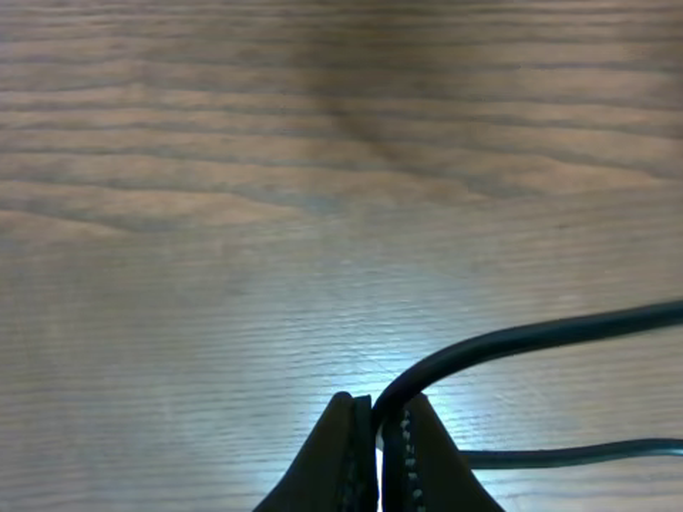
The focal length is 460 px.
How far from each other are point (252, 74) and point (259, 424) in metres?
0.172

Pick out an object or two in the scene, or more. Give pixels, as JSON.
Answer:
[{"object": "black cable", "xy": [562, 330]}]

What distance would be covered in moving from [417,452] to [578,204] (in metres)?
0.194

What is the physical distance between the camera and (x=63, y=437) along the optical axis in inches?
9.55

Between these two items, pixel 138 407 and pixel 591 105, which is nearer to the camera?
pixel 591 105

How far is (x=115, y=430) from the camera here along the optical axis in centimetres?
24.1

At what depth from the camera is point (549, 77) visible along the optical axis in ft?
0.712

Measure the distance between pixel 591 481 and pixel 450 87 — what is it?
21.6 cm

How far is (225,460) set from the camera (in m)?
0.240

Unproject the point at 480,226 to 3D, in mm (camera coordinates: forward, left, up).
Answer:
(224, -69, 14)

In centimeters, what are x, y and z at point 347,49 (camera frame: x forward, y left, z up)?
(22.1, -0.3, 9.9)

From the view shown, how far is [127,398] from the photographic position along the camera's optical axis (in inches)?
9.43

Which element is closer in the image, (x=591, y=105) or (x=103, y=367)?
(x=591, y=105)

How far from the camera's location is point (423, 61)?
0.720 ft

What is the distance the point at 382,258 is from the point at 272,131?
8.1cm

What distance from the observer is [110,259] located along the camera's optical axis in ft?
0.769

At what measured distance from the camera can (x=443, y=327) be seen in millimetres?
229
